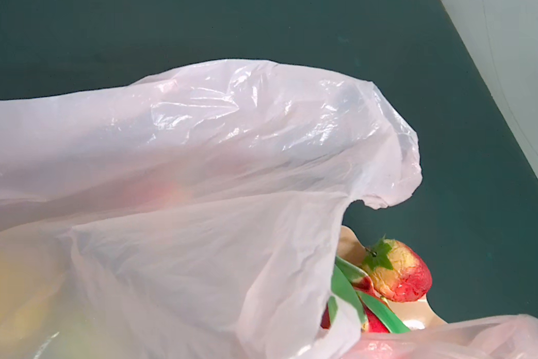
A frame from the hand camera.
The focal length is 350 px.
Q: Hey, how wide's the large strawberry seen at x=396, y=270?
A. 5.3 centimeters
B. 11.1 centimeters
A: A.
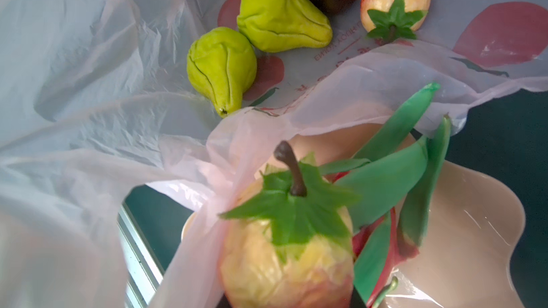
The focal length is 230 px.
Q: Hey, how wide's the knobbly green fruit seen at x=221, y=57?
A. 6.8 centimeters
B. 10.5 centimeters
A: A.
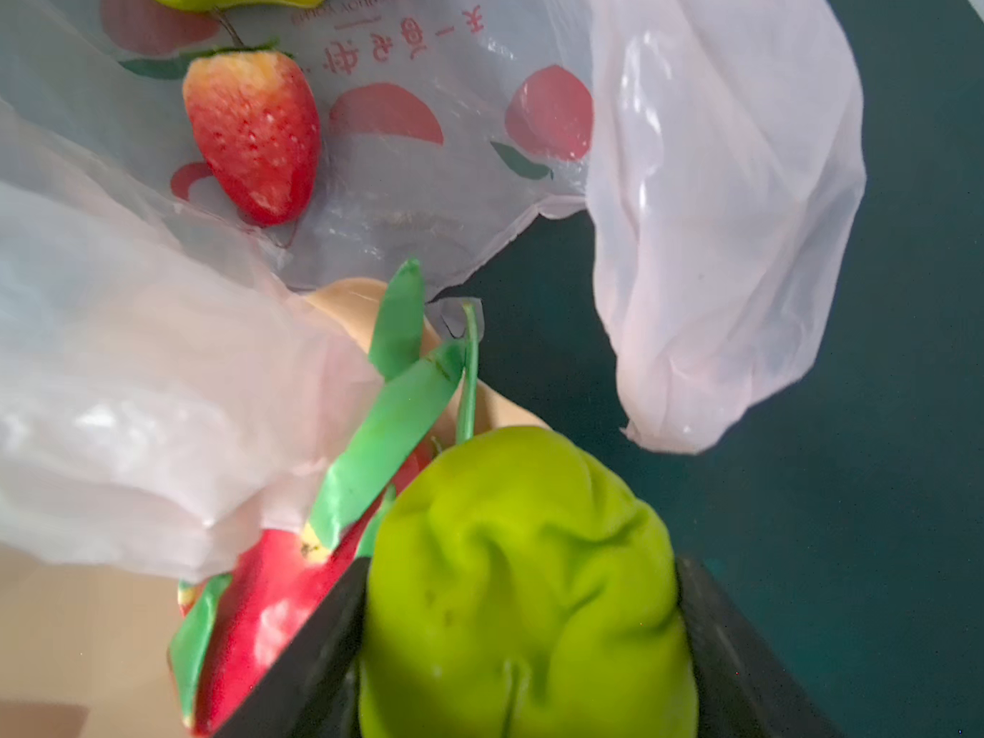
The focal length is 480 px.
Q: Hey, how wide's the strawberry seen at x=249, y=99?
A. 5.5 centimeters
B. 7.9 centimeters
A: A.
